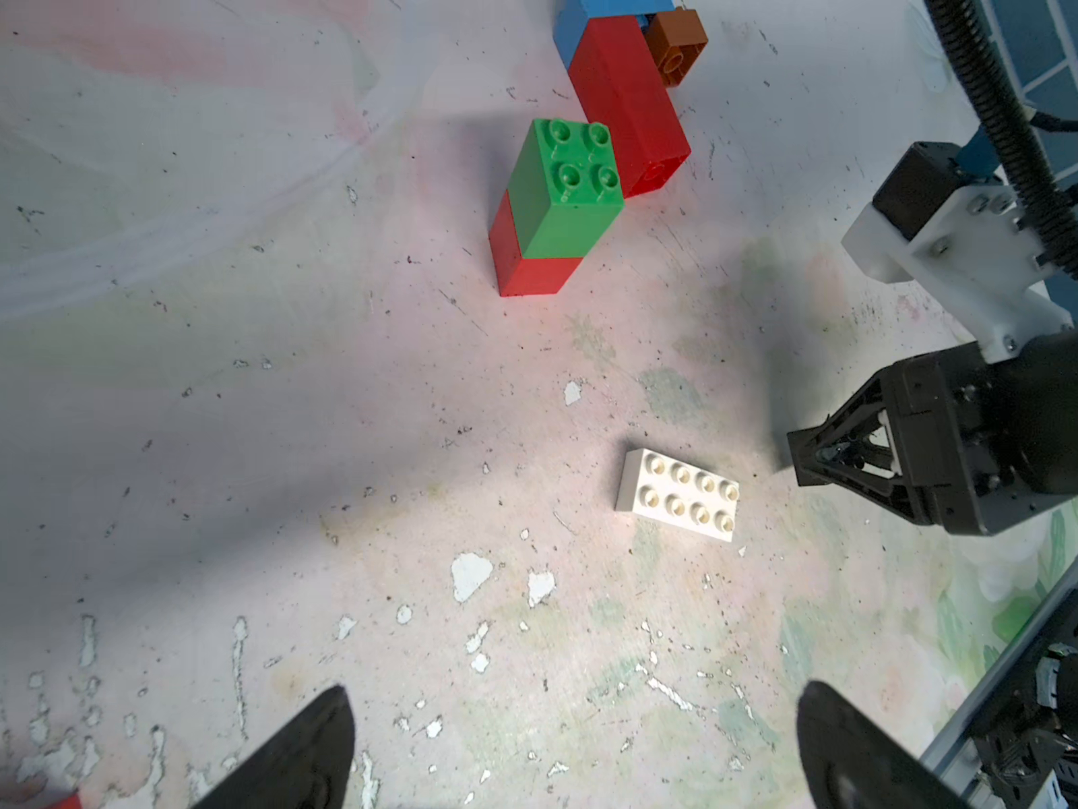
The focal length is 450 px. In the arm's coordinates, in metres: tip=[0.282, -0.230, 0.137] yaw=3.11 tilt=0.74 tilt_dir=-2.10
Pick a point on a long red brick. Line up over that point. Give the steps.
Long red brick: pixel (633, 105)
Spot straight below the gripper: (466, 595)
Error right in the image ~ 0.071 m
Error up in the image ~ 0.232 m
Image right, in the arm's axes = (cos(yaw), sin(yaw)) = (cos(3.11), sin(3.11)) = (-1.000, 0.032)
Image up, in the arm's axes = (-sin(yaw), cos(yaw)) = (-0.032, -1.000)
Move = error right * image right + error up * image up = 0.071 * (-1.000, 0.032) + 0.232 * (-0.032, -1.000) = (-0.078, -0.230) m
New position = tip + move = (0.282, -0.230) + (-0.078, -0.230) = (0.204, -0.460) m
Distance to move = sqrt((-0.078)**2 + (-0.230)**2) = 0.243 m
Lined up already (within 0.02 m)? 0.243 >= 0.02, so no
